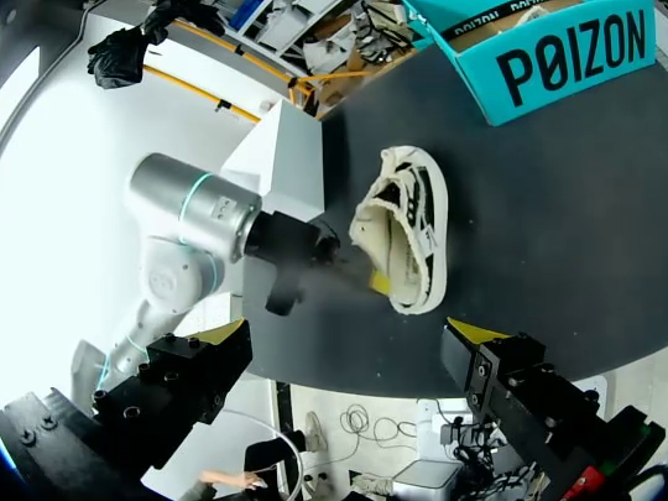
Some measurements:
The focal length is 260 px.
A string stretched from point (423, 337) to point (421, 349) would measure 19 millimetres.
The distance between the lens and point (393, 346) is 379 millimetres.
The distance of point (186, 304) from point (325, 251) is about 203 millimetres.
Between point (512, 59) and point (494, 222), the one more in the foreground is point (512, 59).
